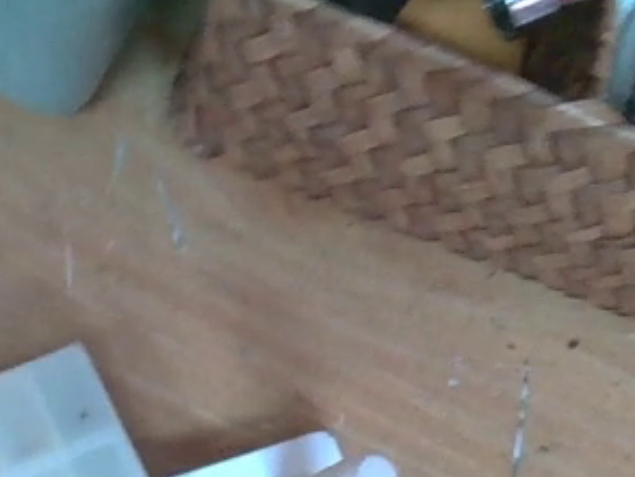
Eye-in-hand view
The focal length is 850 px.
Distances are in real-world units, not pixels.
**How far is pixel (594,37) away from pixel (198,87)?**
11.5cm

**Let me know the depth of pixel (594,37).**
25.0cm

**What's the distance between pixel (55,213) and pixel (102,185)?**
1.9cm

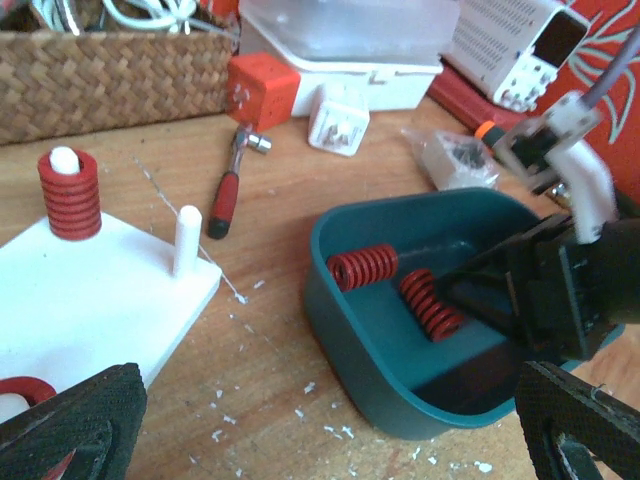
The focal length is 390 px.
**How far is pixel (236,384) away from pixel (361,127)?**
29.7cm

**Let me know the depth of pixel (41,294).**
22.1cm

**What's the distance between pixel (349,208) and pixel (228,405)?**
15.0cm

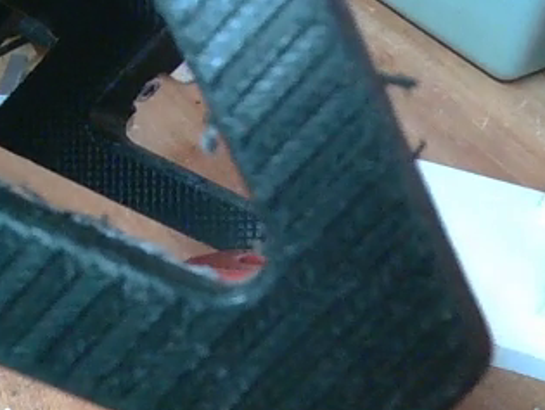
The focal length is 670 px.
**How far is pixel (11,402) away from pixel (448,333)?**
26.5cm

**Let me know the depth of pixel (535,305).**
31.4cm

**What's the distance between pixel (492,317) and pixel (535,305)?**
2.5cm

